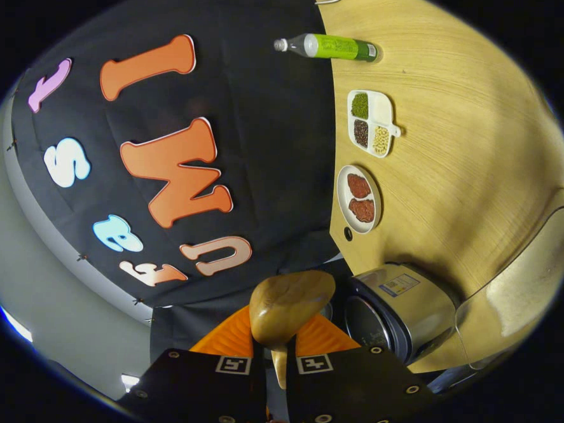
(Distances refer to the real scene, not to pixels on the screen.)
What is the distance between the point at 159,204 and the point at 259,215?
386 millimetres

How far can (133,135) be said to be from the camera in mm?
448

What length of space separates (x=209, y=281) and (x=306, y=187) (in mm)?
775

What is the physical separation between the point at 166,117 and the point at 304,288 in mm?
600

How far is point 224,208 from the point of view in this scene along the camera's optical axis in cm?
72.2

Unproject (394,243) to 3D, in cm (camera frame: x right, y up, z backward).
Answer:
(29.7, -9.5, -47.5)

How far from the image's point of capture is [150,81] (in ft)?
1.188

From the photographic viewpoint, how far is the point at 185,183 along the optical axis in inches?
23.95

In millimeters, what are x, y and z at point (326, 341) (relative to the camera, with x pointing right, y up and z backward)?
(24, -77, -85)

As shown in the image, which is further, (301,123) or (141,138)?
(301,123)

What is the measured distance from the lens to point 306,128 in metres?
0.608

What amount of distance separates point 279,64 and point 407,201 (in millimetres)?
529

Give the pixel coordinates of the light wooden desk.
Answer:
[467,135]

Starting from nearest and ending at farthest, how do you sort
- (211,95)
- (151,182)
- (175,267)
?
(211,95) < (151,182) < (175,267)

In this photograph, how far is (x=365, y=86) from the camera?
357 mm

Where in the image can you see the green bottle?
(330, 47)

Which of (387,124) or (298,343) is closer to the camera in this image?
(298,343)

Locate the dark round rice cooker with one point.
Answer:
(403,311)

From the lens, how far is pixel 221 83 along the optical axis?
0.438 m

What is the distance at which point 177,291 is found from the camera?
1.018 meters

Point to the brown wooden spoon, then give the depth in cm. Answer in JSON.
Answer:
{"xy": [289, 307], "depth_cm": 8.4}
